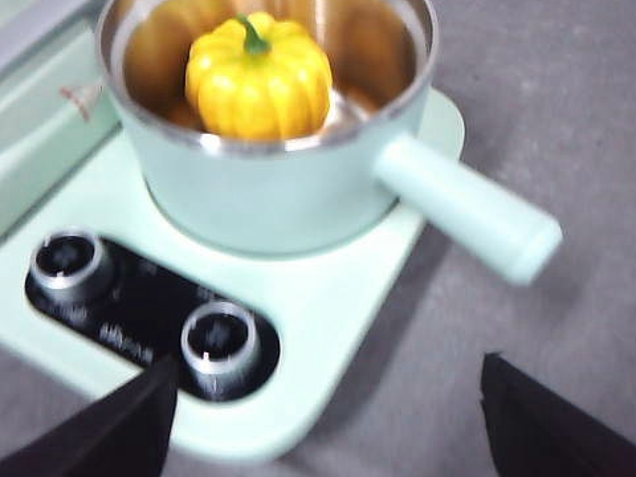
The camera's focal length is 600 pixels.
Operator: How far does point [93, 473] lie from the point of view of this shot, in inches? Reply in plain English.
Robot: From the lens, point [93, 473] is about 3.5 in away.
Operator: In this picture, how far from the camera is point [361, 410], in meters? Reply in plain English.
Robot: Point [361, 410] is at a depth of 0.320 m.
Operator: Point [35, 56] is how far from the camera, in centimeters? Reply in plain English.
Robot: In this image, the depth of point [35, 56] is roughly 33.1 cm.
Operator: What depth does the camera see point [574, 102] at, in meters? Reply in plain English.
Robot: From the lens, point [574, 102] is about 0.450 m away.
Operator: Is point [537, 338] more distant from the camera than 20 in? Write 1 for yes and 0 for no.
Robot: 0
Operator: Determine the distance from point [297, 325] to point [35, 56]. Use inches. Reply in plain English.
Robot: The distance separating point [297, 325] and point [35, 56] is roughly 8.2 in.
